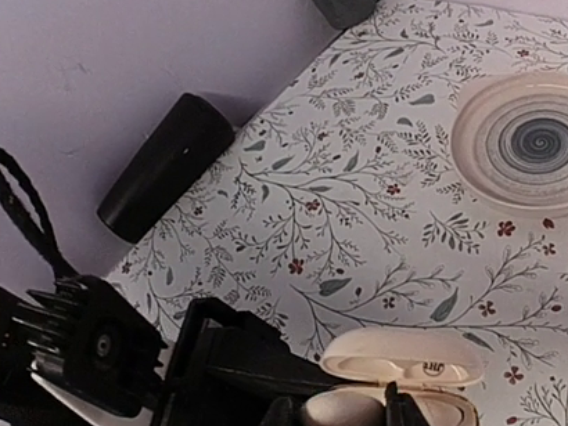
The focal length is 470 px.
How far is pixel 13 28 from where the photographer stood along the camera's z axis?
18.79 inches

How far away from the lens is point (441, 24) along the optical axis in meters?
0.61

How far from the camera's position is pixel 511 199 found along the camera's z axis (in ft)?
1.29

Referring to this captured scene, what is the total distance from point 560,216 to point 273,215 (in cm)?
30.5

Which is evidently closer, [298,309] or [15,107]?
[298,309]

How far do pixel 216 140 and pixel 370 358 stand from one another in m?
0.52

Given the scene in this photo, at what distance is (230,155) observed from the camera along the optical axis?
2.093 feet

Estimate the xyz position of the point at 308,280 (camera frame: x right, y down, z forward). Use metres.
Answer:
(0.023, 0.066, 0.460)

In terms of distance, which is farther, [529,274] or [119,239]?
[119,239]

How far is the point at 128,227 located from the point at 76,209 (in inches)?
3.38

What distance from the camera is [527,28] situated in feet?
1.73

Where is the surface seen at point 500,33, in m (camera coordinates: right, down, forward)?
(0.283, -0.235, 0.544)

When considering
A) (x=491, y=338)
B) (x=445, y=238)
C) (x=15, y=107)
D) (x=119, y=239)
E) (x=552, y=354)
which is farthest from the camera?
(x=119, y=239)

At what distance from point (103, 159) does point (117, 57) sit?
0.14m

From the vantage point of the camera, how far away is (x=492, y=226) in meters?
0.40

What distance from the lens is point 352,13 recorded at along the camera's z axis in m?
0.69

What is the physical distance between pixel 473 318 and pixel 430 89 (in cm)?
30.1

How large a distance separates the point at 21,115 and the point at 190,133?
0.23 m

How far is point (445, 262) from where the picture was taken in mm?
402

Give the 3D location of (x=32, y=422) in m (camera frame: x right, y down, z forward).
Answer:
(-0.135, 0.112, 0.212)

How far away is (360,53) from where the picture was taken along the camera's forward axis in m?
0.65

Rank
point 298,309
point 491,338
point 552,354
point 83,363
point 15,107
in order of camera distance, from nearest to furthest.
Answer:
point 83,363 < point 552,354 < point 491,338 < point 298,309 < point 15,107
